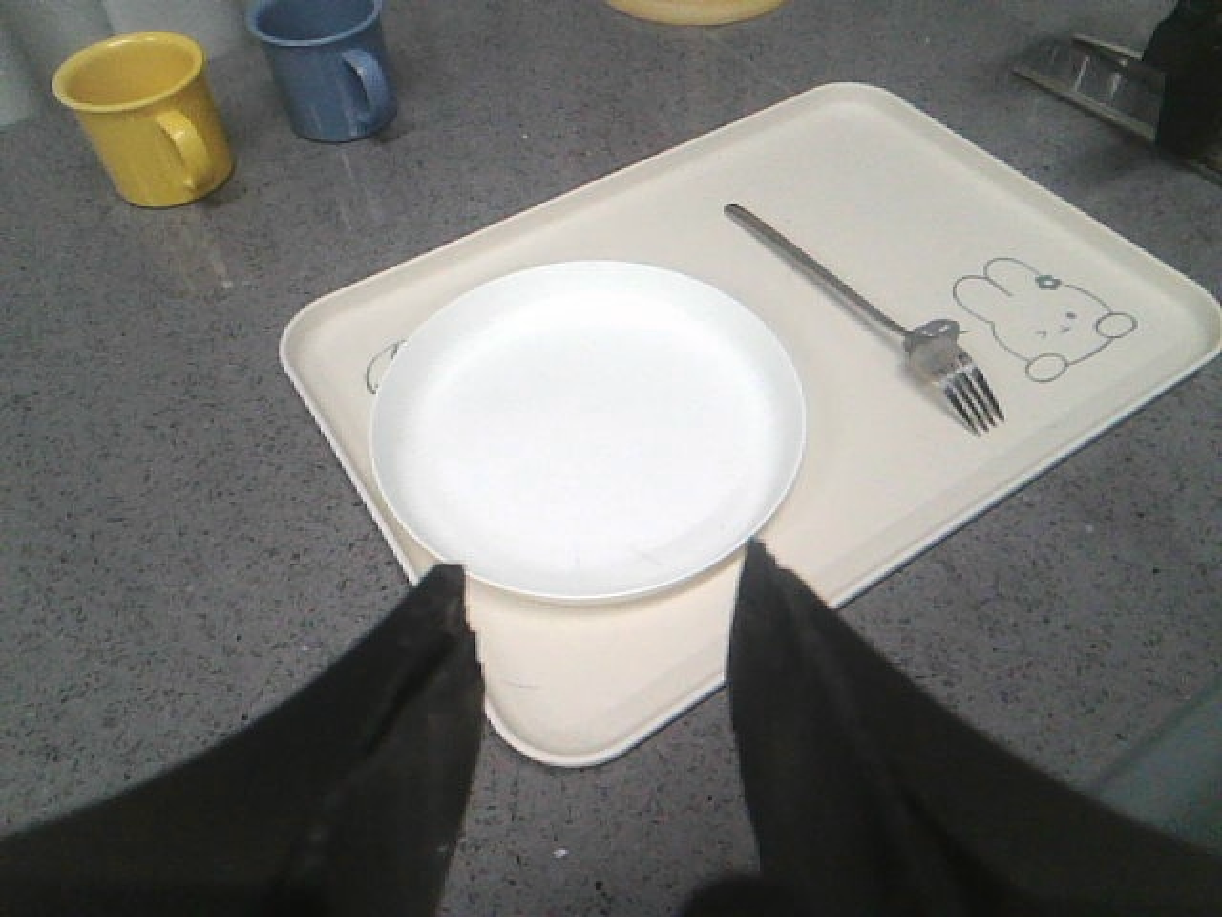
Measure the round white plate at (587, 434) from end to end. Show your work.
Physical size ~ 18.1 cm
Edge pixels: (373, 431), (804, 431)
Size in the image = 804 - 373 = 431 px
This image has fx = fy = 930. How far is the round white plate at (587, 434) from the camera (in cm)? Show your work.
Distance = focal length * physical size / size in the image = 930 * 18.1 / 431 = 39.1 cm
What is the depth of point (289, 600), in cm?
36.6
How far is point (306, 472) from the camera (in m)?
0.405
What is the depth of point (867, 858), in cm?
7.6
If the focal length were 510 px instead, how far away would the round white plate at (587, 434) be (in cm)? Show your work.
Distance = focal length * physical size / size in the image = 510 * 18.1 / 431 = 21.4 cm
